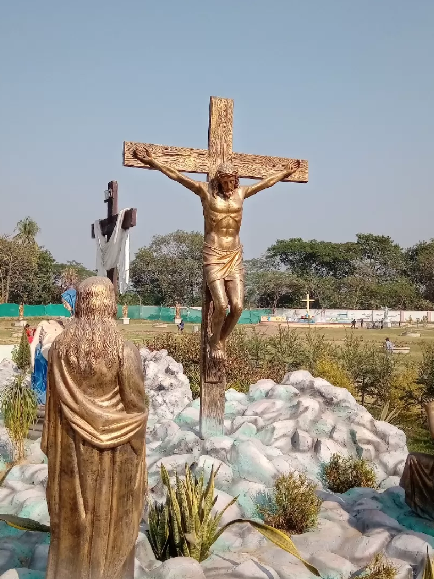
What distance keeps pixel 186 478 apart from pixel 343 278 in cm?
6202

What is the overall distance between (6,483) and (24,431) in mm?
1033

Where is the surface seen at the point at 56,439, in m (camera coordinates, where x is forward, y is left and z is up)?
(3.41, 0.94, -0.87)

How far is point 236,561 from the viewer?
4.74 meters

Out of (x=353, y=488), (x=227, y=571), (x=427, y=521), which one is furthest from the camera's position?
(x=353, y=488)

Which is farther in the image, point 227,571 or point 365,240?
point 365,240

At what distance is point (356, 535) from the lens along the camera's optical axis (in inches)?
213

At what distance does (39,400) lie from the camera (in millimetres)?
8708

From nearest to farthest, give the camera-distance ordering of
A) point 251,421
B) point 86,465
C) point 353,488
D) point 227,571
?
point 86,465 → point 227,571 → point 353,488 → point 251,421

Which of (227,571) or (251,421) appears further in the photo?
(251,421)

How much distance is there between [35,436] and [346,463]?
4.15 m

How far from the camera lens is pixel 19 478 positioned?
647cm

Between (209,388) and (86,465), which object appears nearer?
(86,465)

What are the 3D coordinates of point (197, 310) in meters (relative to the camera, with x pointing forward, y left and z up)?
(48.39, 1.61, -1.67)

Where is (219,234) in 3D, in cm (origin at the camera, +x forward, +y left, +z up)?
(687, -3, 66)

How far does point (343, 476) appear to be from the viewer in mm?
6688

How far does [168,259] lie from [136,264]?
3.30 meters

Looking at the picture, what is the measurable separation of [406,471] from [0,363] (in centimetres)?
1252

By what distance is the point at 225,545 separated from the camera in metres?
5.12

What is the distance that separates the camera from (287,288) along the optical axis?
60.9 m

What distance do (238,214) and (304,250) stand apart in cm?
6260

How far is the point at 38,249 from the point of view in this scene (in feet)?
181

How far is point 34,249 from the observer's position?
54.2m
